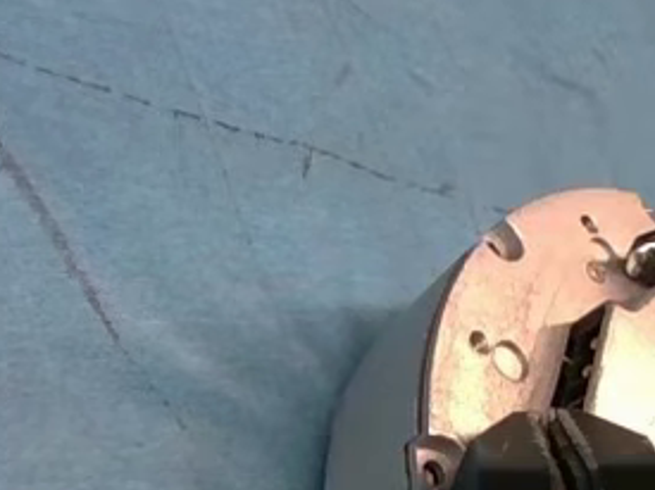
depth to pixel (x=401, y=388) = 119 millimetres
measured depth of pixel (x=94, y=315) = 136 millimetres
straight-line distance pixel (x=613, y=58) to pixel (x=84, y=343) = 199 millimetres
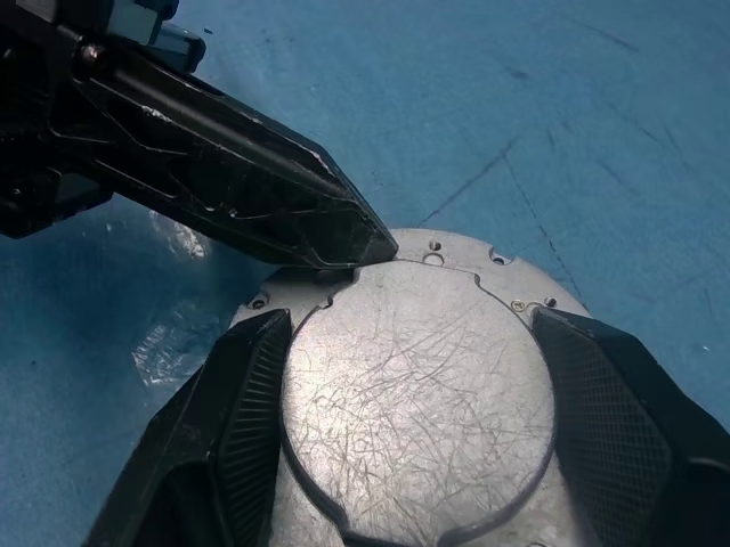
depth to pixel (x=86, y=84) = 82 millimetres
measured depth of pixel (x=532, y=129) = 203 millimetres
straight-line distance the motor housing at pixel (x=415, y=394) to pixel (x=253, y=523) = 37 millimetres
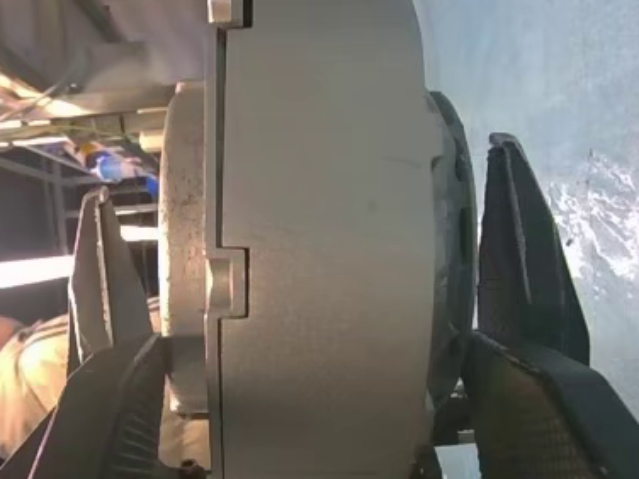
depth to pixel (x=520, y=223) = 107 millimetres
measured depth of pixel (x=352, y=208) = 85 millimetres
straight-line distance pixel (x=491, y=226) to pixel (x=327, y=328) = 42 millimetres
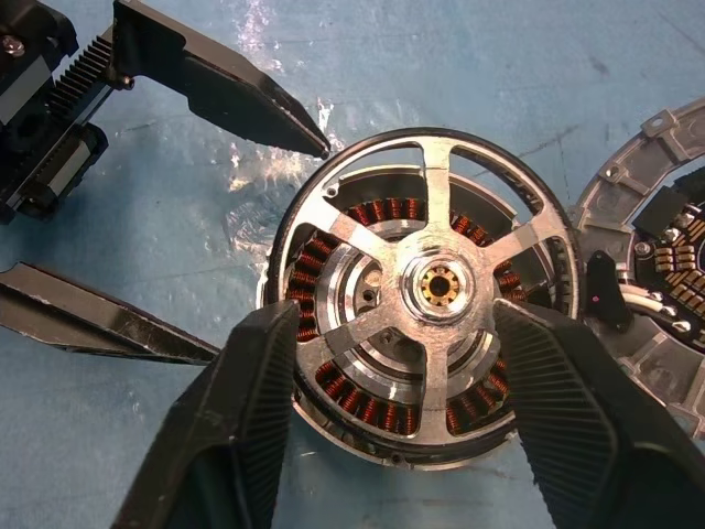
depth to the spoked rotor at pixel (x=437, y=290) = 123 millimetres
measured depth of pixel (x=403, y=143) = 131 millimetres
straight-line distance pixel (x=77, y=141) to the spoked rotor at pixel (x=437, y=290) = 122 millimetres
